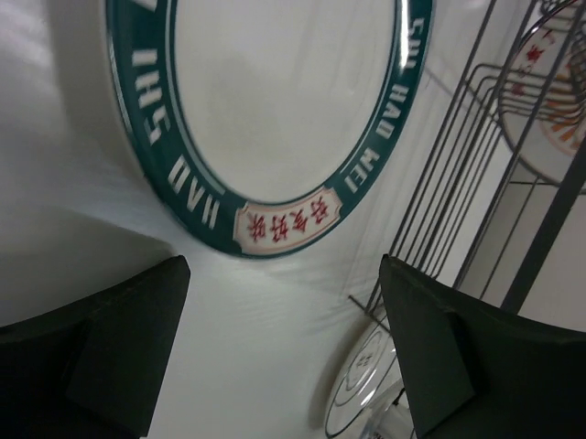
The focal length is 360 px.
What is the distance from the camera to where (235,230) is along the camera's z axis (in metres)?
0.150

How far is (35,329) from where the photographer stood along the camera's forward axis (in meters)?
0.074

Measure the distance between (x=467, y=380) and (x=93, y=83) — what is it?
0.120m

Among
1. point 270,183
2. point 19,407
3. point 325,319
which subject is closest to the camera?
point 19,407

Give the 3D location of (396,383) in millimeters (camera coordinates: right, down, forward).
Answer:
(172, 282, 613)

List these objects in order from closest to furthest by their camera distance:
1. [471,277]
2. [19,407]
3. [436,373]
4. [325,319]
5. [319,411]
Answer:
1. [19,407]
2. [436,373]
3. [325,319]
4. [319,411]
5. [471,277]

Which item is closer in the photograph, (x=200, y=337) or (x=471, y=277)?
(x=200, y=337)

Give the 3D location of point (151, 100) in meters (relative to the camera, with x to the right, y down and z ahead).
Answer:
(-0.042, -0.035, 0.103)

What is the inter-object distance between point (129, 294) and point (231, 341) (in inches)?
4.34

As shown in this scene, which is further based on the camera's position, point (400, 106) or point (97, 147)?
point (400, 106)

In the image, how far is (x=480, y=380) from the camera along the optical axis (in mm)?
70

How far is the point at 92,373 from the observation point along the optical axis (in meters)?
0.082

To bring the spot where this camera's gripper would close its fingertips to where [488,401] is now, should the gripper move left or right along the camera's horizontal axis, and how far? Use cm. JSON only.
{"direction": "right", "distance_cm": 4.4}

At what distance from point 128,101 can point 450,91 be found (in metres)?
0.270

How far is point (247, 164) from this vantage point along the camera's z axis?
0.508 feet

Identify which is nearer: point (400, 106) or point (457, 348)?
point (457, 348)

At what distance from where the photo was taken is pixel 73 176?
4.13 inches

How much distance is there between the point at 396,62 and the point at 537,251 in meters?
0.134

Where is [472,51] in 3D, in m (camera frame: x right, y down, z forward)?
(0.145, -0.139, 0.293)

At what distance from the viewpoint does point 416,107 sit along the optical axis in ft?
0.843

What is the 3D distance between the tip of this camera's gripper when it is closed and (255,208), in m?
0.030

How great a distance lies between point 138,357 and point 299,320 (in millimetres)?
158

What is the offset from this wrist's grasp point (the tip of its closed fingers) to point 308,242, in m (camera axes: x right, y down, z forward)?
(0.013, -0.006, 0.040)

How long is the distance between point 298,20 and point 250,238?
92 millimetres

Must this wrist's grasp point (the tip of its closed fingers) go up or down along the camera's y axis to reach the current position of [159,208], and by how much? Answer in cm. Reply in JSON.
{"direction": "up", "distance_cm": 2.2}

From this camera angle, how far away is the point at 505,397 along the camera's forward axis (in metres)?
0.063

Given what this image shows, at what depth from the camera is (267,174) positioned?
167mm
